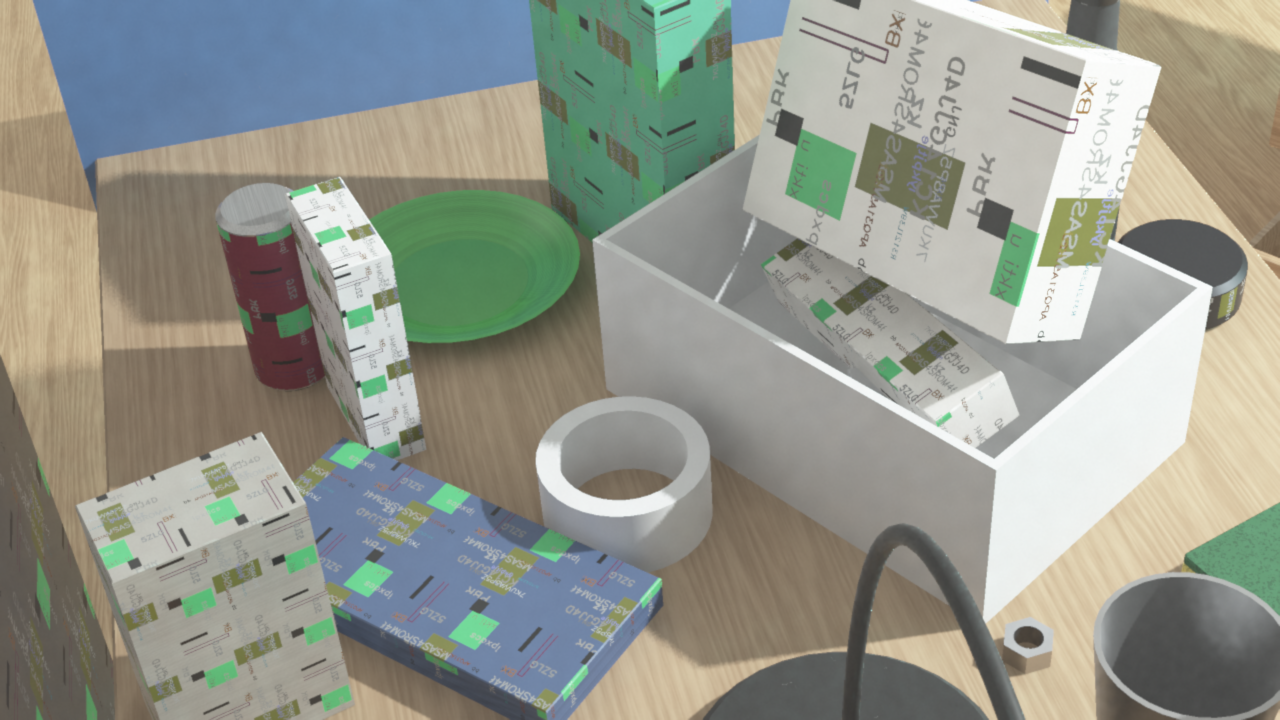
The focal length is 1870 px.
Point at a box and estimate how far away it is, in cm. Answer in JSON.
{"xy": [220, 590], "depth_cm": 92.2}
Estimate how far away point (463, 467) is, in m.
1.158
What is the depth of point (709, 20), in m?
1.144
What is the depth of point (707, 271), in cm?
121.9
